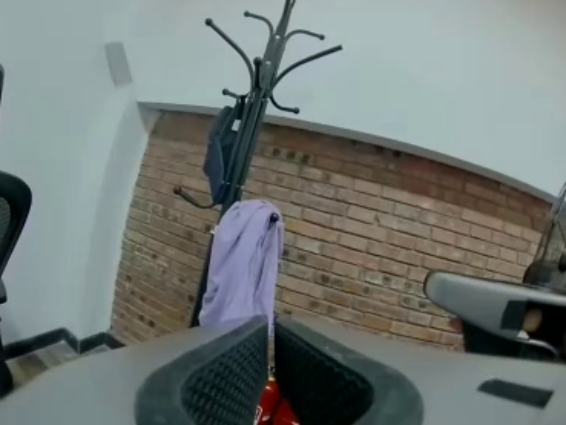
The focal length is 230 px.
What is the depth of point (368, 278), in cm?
85.6
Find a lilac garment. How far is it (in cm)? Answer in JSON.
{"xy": [249, 243], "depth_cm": 48.7}
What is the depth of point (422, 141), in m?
0.729
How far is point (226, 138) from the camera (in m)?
0.582
